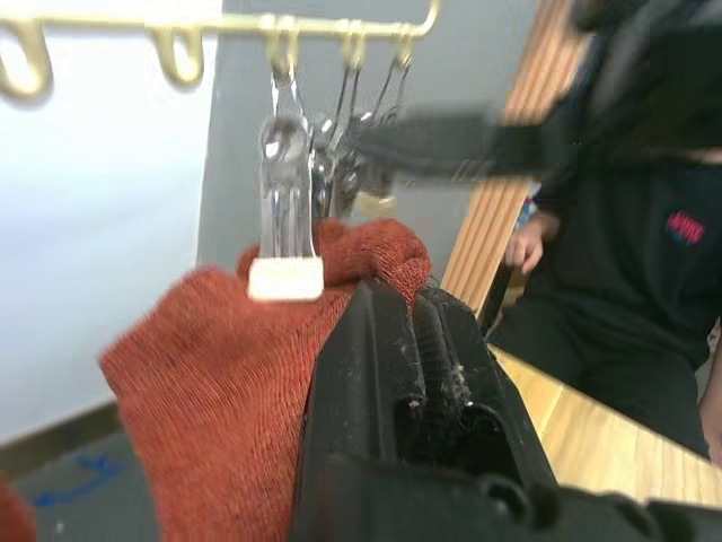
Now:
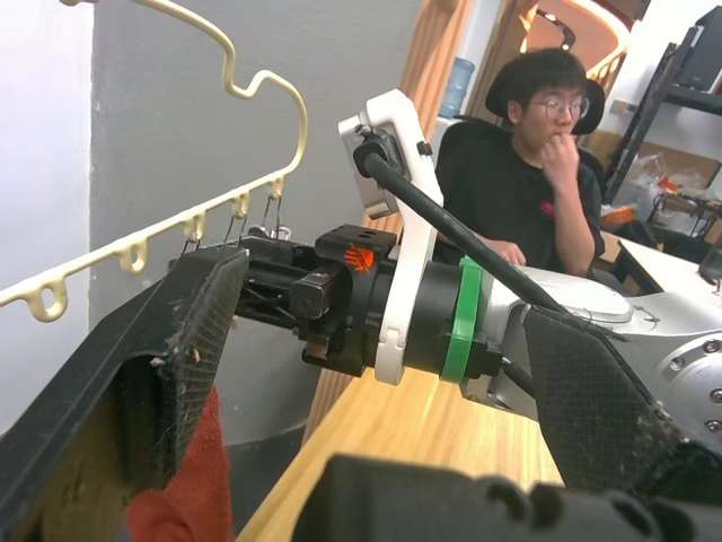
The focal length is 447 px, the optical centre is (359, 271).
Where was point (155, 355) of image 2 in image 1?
on the gripper
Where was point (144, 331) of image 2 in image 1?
on the gripper
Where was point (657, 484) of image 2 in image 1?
on the gripper
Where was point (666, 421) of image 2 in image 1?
on the gripper
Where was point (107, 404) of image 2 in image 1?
on the gripper
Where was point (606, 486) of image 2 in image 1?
on the gripper
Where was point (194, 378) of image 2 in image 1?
on the gripper
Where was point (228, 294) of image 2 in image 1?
on the gripper
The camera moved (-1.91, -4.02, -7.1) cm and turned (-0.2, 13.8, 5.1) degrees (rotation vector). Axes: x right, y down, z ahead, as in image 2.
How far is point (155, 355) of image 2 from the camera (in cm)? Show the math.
In image 1: it moves with the camera, so can't triangulate
Depth by eye: about 6.0 cm
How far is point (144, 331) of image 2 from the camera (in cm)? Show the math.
In image 1: it moves with the camera, so can't triangulate
Depth by eye: about 6.4 cm
